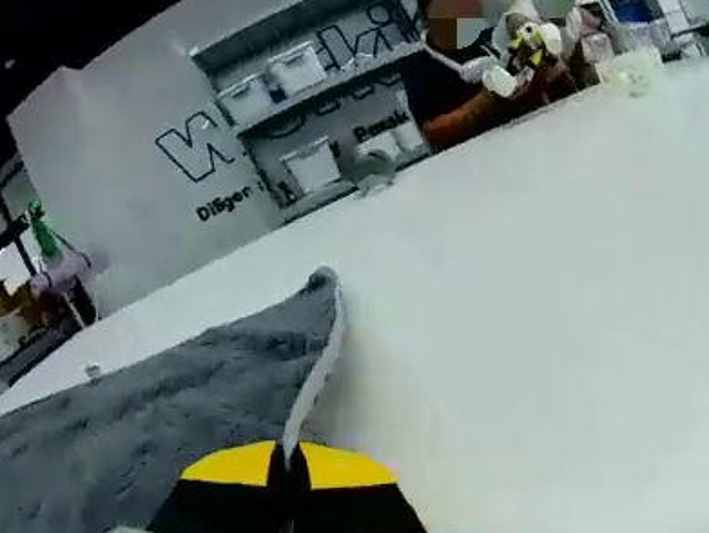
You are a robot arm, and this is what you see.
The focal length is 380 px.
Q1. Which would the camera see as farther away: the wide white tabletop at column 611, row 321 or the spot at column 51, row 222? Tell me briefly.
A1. Probably the spot at column 51, row 222.

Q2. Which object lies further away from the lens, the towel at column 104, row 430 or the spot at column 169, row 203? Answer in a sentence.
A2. The spot at column 169, row 203 is the farther one.

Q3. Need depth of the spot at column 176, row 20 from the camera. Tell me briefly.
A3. Roughly 2.47 m.

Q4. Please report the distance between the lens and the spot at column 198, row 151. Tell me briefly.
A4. Depth: 2.78 m.

